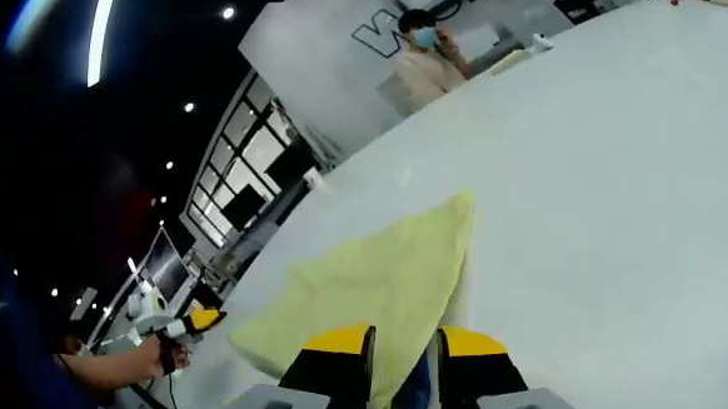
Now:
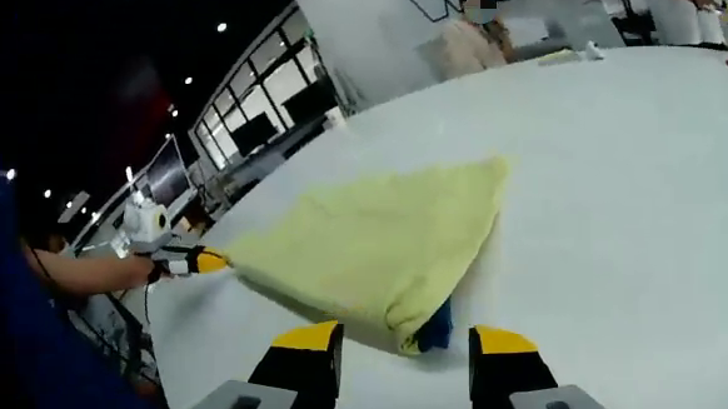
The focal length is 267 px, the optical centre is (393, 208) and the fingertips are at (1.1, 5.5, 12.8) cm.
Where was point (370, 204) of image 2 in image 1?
[350, 271]
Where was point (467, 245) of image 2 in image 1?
[435, 302]
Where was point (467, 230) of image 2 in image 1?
[434, 286]
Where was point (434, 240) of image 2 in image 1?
[405, 302]
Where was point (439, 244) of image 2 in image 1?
[410, 306]
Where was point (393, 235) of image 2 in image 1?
[371, 303]
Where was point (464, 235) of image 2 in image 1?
[432, 292]
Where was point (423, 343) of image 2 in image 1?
out of view
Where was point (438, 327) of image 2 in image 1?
[417, 389]
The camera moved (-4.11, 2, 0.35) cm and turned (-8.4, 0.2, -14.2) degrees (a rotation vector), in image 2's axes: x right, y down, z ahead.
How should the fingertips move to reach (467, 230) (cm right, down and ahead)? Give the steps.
In image 1: (434, 286)
Lens distortion: small
With the camera's turn undone = (434, 286) rotated by (8.4, -0.2, 14.2) degrees = (417, 253)
Disparity in x = 417 - 467 = -50 px
Pixels from centre = 417 - 393 = 24 px
Depth = (focal length * move right - pixels from centre * move ahead) / disparity = (267 * (-4.11) - 24 * 0.35) / (-50) = (-1097.37 - 8.4) / (-50) = -1105.77 / (-50) = 22.1 cm
Right of the camera ~ 6.3 cm
Down from the camera ~ 1.9 cm
Offset = (right, down, depth) - fingertips = (6.3, 1.9, 22.1) - (1.1, 5.5, 12.8) = (5.2, -3.6, 9.3) cm
Between the fingers? no
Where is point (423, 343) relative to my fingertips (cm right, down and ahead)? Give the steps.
In image 1: out of view, so can't triangulate
Depth ~ 13.4 cm
Right of the camera ~ 1.7 cm
Down from the camera ~ 7.5 cm
Offset = (right, down, depth) - fingertips = (1.7, 7.5, 13.4) - (1.1, 5.5, 12.8) = (0.6, 2.0, 0.6) cm
Between the fingers? no
